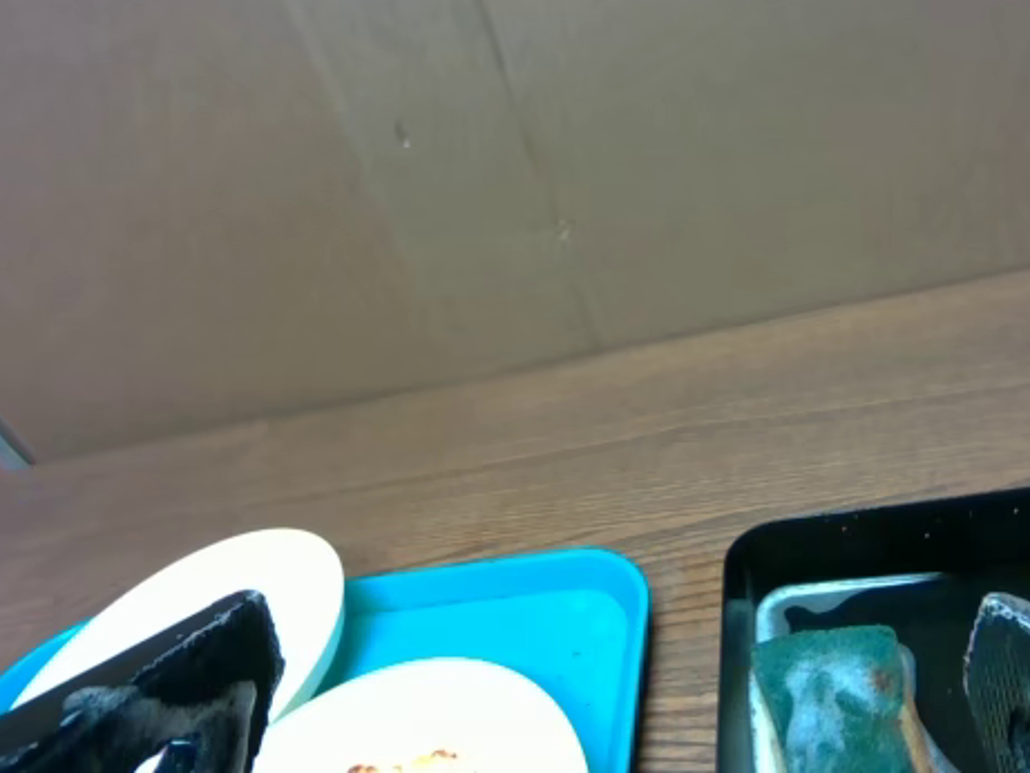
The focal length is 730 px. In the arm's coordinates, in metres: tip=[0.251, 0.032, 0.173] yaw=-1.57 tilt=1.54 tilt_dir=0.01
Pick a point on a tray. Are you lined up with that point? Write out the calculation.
Tray: at (515, 617)
Where the gripper would land, going straight down: below the image
Offset right in the image ≈ -0.114 m
Offset up in the image ≈ 0.213 m
Image right, in the arm's axes = (cos(yaw), sin(yaw)) = (cos(-1.57), sin(-1.57)) = (0.001, -1.000)
Image up, in the arm's axes = (-sin(yaw), cos(yaw)) = (1.000, 0.001)
Move = offset right × image right + offset up × image up = -0.114 × (0.001, -1.000) + 0.213 × (1.000, 0.001) = (0.213, 0.114) m
Goal = tip + move = (0.251, 0.032) + (0.213, 0.114) = (0.464, 0.146) m
Length of the move = √(0.213² + 0.114²) = 0.242 m
Lined up (within 0.02 m)? 0.242 ≥ 0.02, so no
